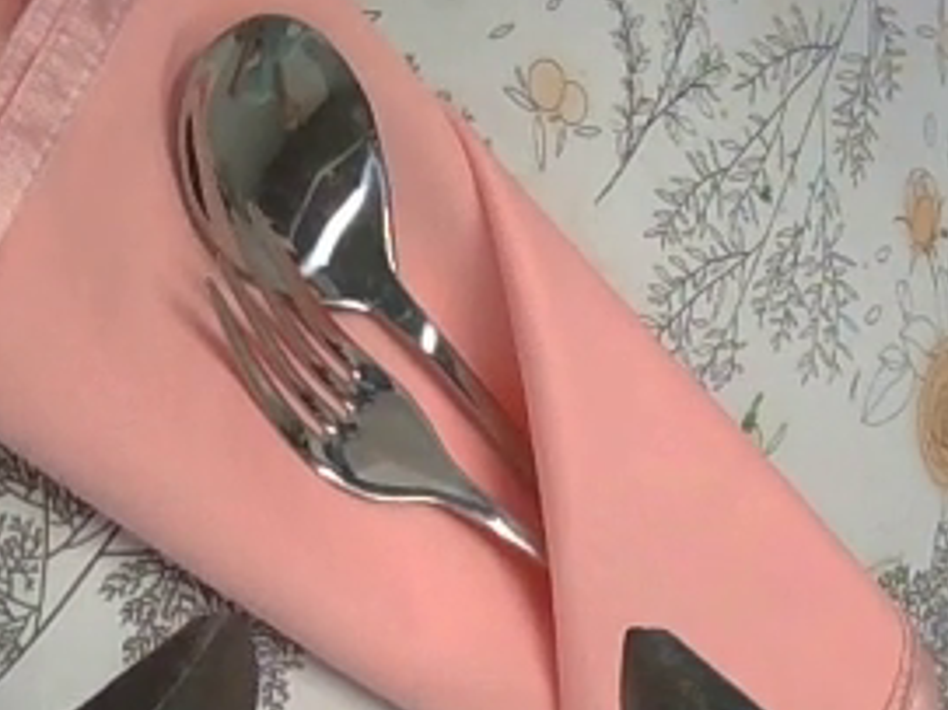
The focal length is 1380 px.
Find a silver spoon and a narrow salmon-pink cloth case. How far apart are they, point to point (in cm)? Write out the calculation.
Silver spoon: pixel (281, 124), depth: about 20.7 cm
Narrow salmon-pink cloth case: pixel (26, 267), depth: about 18.0 cm
Offset across the image: about 4.0 cm
Depth offset = 20.7 - 18.0 = 2.7 cm
Straight-line distance = sqrt(offset across the image^2 + depth offset^2) = sqrt(4.0^2 + 2.7^2) = 4.8 cm
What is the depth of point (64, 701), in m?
0.205
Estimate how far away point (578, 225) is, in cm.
27.0
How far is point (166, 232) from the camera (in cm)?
19.8
